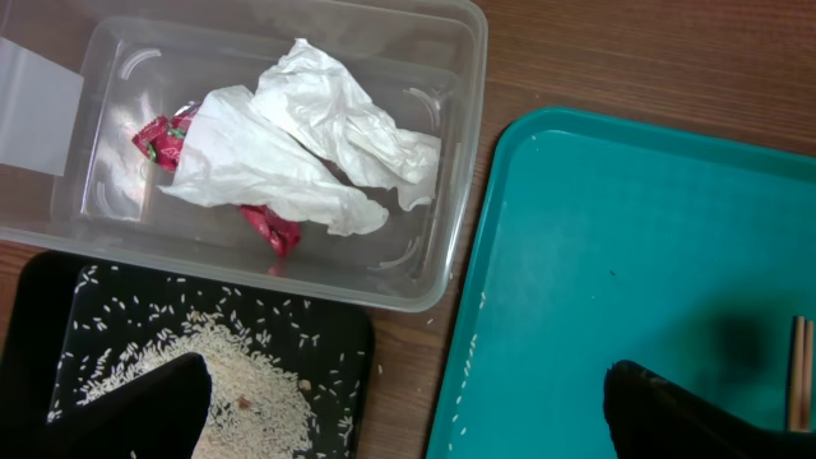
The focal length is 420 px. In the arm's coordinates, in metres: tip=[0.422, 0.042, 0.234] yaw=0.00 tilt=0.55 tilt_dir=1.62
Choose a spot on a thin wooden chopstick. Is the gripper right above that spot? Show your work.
Thin wooden chopstick: at (797, 358)
Spot straight below the gripper: (414, 313)
Offset right in the image ≈ 0.290 m
Offset up in the image ≈ -0.040 m
Image right, in the arm's axes = (cos(yaw), sin(yaw)) = (cos(0.00), sin(0.00)) = (1.000, 0.000)
Image up, in the arm's axes = (-sin(yaw), cos(yaw)) = (0.000, 1.000)
Move = offset right · image right + offset up · image up = 0.290 · (1.000, 0.000) + (-0.040) · (0.000, 1.000) = (0.290, -0.040) m
New position = tip + move = (0.422, 0.042) + (0.290, -0.040) = (0.712, 0.002) m
Distance to move = √(0.290² + (-0.040)²) = 0.293 m
Lined up (within 0.02 m)? 0.293 ≥ 0.02, so no
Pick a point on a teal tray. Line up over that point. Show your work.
Teal tray: at (644, 256)
Spot straight below the gripper: (414, 313)
Offset right in the image ≈ 0.179 m
Offset up in the image ≈ 0.036 m
Image right, in the arm's axes = (cos(yaw), sin(yaw)) = (cos(0.00), sin(0.00)) = (1.000, 0.000)
Image up, in the arm's axes = (-sin(yaw), cos(yaw)) = (0.000, 1.000)
Move = offset right · image right + offset up · image up = 0.179 · (1.000, 0.000) + 0.036 · (0.000, 1.000) = (0.179, 0.036) m
New position = tip + move = (0.422, 0.042) + (0.179, 0.036) = (0.601, 0.078) m
Distance to move = √(0.179² + 0.036²) = 0.183 m
Already lined up (within 0.02 m)? 0.183 ≥ 0.02, so no
